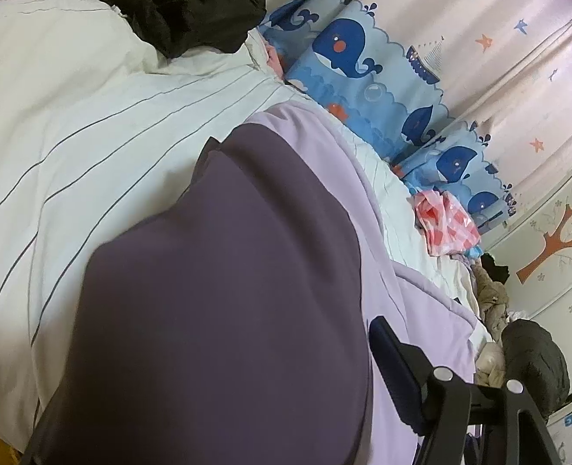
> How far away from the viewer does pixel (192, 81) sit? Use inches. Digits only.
20.9
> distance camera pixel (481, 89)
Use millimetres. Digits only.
898
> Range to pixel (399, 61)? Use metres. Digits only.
0.895
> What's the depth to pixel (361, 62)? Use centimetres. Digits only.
92.1
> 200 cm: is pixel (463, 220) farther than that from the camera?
No.
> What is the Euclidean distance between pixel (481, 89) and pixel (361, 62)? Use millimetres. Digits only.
632
